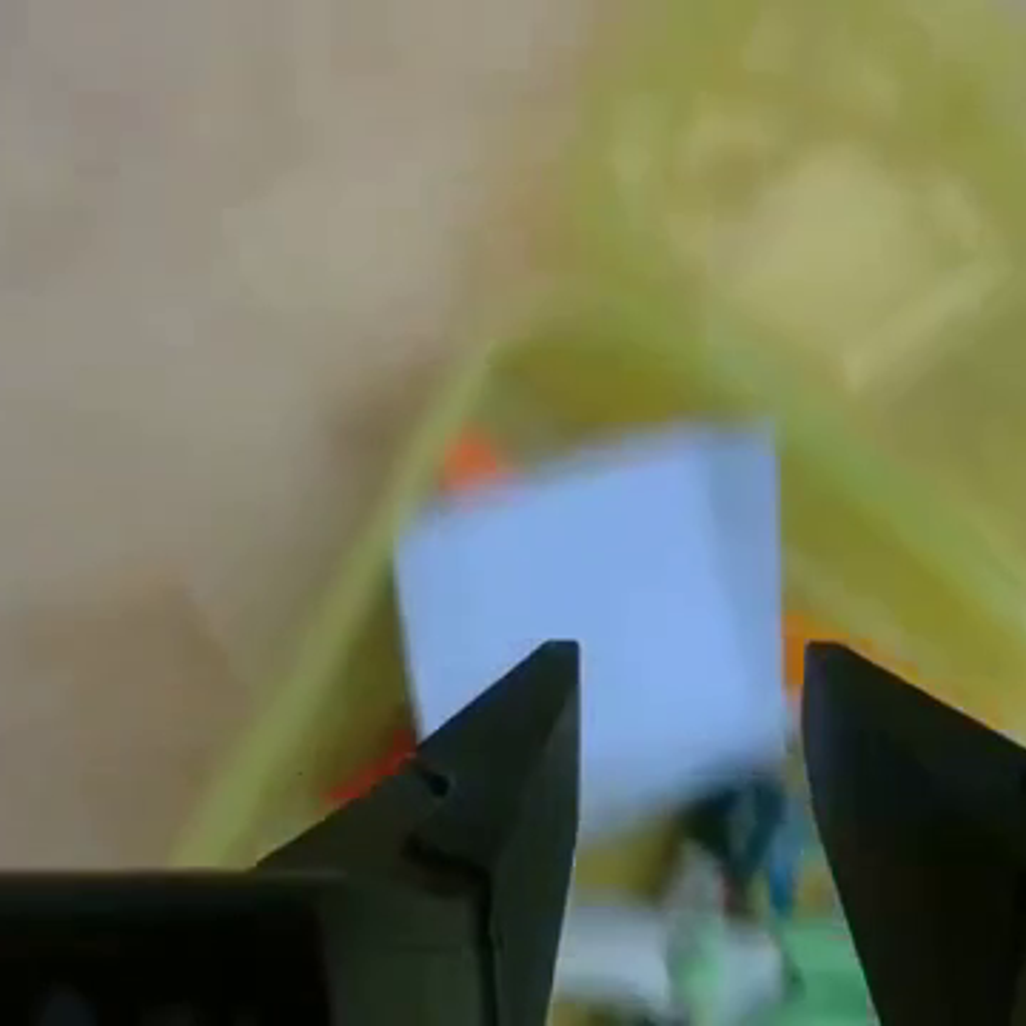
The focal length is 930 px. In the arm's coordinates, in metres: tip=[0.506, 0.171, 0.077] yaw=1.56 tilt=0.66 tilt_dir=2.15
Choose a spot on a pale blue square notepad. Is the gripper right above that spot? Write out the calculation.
Pale blue square notepad: at (599, 619)
Where the gripper would land: (511, 625)
Gap right in the image ≈ 0.016 m
Gap up in the image ≈ -0.001 m
Image right, in the arm's axes = (cos(yaw), sin(yaw)) = (cos(1.56), sin(1.56)) = (0.011, 1.000)
Image up, in the arm's axes = (-sin(yaw), cos(yaw)) = (-1.000, 0.011)
Move = gap right * image right + gap up * image up = 0.016 * (0.011, 1.000) + (-0.001) * (-1.000, 0.011) = (0.001, 0.016) m
Goal = tip + move = (0.506, 0.171) + (0.001, 0.016) = (0.507, 0.187) m
Length of the move = sqrt(0.001^2 + 0.016^2) = 0.016 m
Lined up (within 0.02 m)? 0.016 < 0.02, so yes
